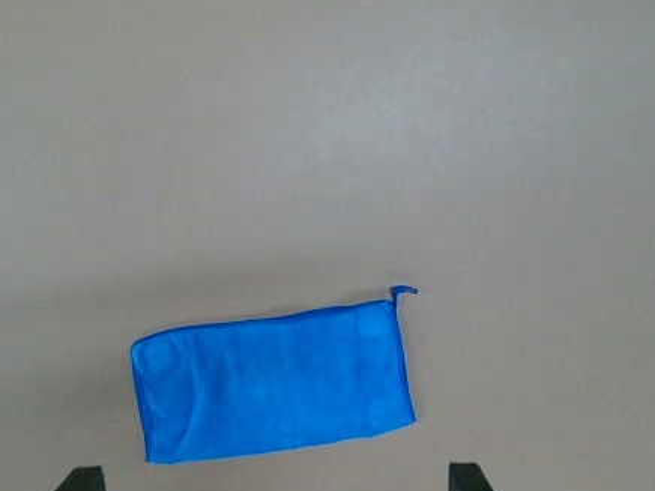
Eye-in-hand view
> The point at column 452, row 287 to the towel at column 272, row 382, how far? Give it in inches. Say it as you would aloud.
Nine inches
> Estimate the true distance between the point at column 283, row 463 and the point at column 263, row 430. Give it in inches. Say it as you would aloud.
Two inches
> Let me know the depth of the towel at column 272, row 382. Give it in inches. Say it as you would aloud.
Twenty-four inches
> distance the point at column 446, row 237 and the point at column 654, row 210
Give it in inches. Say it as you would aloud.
Eight inches
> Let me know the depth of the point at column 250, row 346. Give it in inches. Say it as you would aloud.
Twenty-four inches
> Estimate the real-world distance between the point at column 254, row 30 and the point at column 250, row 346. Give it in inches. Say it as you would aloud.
Thirteen inches
